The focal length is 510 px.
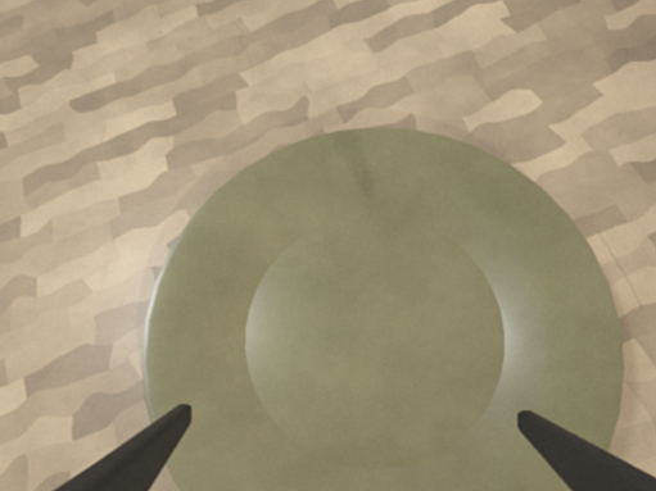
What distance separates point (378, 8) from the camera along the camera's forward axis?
35.5 cm

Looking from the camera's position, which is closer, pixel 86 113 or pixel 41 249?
pixel 41 249

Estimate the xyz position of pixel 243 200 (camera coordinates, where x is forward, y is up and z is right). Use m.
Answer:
(0.288, 0.025, -0.047)

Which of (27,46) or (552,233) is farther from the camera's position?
(27,46)

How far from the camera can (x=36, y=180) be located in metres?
0.328

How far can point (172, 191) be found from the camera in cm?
31.3

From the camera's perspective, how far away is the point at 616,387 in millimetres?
225

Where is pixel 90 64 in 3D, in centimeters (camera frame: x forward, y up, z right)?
(36.3, 12.7, -16.6)

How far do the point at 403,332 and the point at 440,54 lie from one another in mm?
186

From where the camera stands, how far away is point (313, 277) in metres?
0.277

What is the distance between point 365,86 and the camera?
0.330 meters

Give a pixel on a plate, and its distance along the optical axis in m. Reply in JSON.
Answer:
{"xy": [380, 353], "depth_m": 0.257}

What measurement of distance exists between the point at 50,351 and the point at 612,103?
351 millimetres

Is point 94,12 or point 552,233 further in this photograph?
point 94,12

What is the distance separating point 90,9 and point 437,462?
1.270 ft

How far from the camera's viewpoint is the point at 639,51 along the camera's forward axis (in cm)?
31.8

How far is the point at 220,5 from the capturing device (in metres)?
0.373

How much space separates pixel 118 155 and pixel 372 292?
187mm
